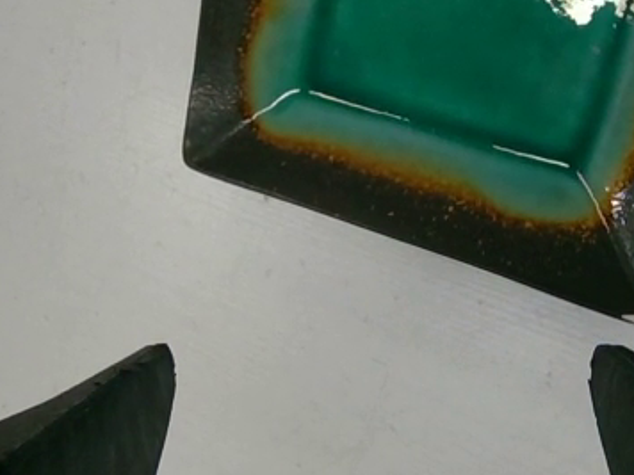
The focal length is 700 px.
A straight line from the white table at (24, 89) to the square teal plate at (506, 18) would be 0.264 m long.
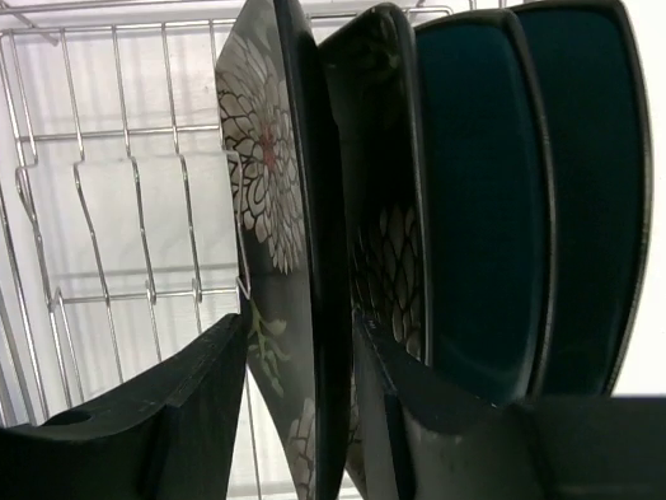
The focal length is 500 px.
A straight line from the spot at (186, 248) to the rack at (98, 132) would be 0.096 m long.
